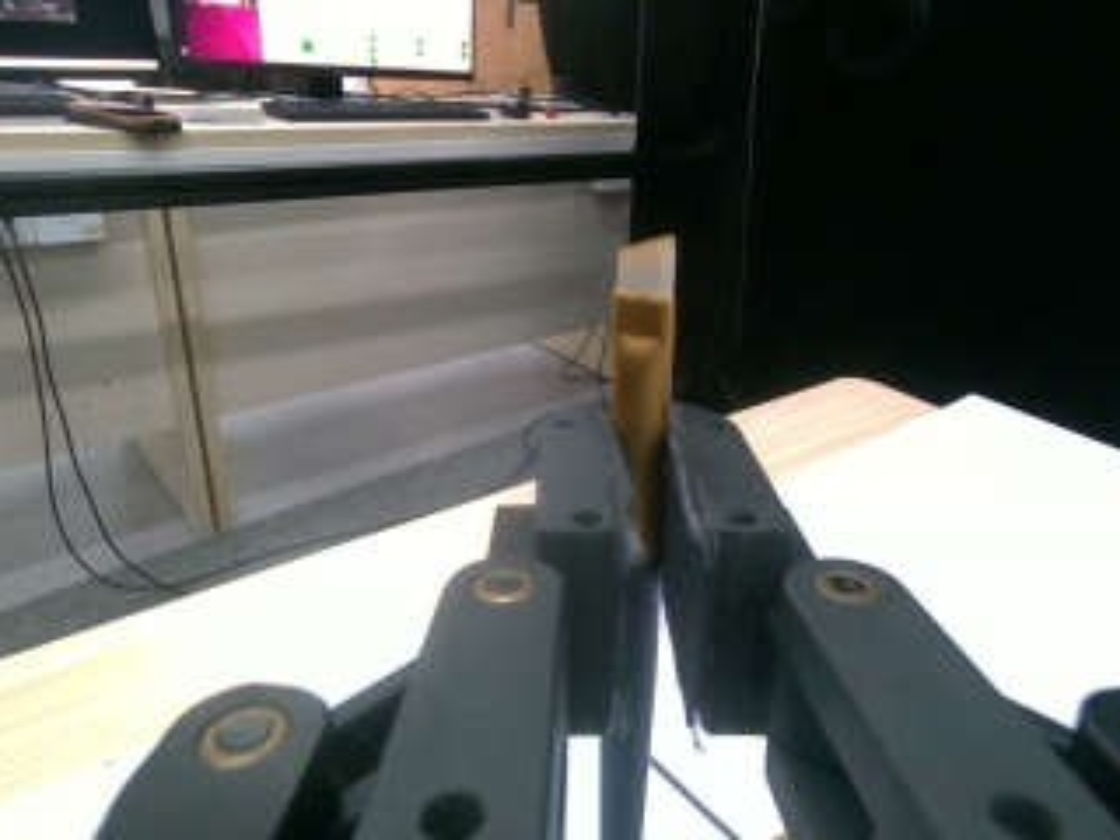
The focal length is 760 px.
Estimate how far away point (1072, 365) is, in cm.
115.4
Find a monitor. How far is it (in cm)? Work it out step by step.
Pixel: (306, 43)
Edges: (173, 47), (470, 47)
Span in pixels = 470 - 173 = 297 px
Physical span: about 60.5 cm
Depth = focal length * physical span / span in pixels = 760 * 60.5 / 297 = 154.8 cm
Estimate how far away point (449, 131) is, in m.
1.47
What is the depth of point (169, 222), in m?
1.25
